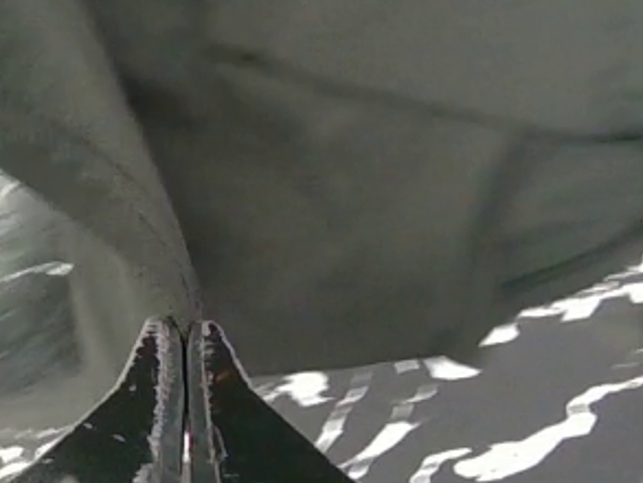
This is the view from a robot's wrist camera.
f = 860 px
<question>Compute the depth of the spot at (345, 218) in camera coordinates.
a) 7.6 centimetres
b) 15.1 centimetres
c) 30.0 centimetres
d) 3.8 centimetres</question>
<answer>c)</answer>
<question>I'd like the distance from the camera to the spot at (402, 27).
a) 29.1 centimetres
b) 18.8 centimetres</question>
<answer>a)</answer>
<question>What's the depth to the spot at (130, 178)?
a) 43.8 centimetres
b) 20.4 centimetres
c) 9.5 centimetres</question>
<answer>b)</answer>
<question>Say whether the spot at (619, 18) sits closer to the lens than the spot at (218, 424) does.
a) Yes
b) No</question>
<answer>b)</answer>
